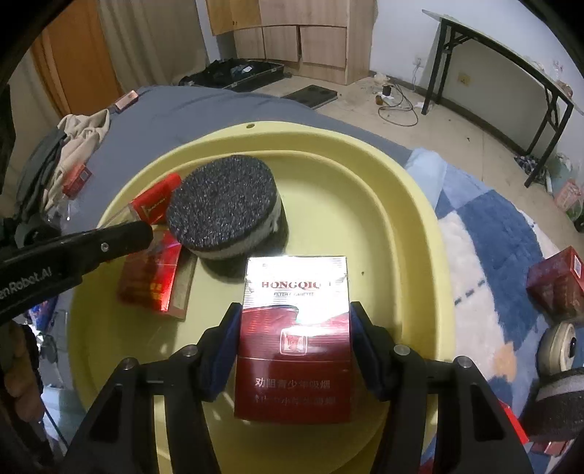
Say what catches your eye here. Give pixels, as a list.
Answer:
- pale yellow plastic basin (401, 204)
- shiny red flat box (151, 276)
- round black foam-topped container (224, 214)

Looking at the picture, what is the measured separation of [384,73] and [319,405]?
205.3 cm

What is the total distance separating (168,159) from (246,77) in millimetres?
1489

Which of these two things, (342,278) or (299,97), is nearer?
(342,278)

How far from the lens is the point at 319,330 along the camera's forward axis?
0.324ft

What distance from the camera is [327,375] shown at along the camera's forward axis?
9.0 centimetres

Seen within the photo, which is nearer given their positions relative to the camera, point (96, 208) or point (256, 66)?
point (96, 208)

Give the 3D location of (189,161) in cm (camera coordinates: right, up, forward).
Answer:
(-11.0, 9.8, 21.7)

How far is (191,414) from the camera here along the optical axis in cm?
4.6

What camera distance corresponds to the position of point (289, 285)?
0.358 ft

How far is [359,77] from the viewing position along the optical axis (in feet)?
4.251

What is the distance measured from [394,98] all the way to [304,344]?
179.7 cm

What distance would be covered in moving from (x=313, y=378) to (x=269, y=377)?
2.0 cm

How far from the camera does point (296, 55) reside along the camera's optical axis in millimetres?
1194

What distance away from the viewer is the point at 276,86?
136.8cm

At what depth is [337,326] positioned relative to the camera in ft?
0.324

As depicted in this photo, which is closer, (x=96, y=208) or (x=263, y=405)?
(x=263, y=405)

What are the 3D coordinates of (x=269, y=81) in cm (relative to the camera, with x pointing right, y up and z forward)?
(-14.9, 122.3, 130.8)
